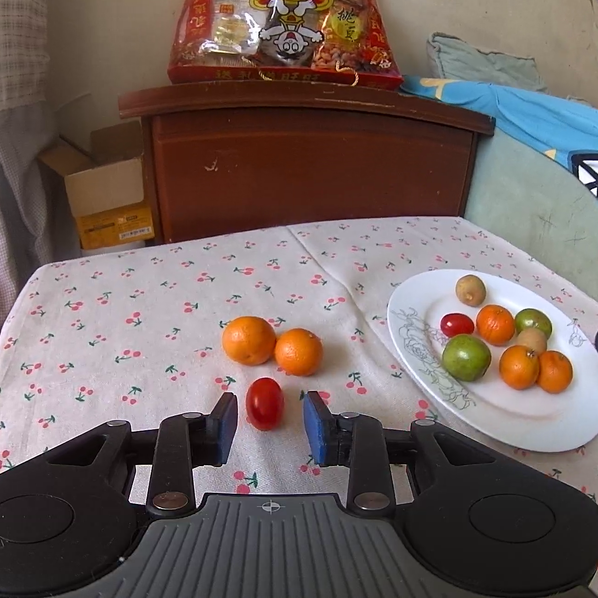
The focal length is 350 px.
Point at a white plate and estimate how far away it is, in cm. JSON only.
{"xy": [548, 428], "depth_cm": 15.5}
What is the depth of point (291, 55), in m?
0.440
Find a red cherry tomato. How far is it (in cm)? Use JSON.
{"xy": [265, 403], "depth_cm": 17.5}
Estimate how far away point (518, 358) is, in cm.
18.2
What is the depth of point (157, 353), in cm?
22.3
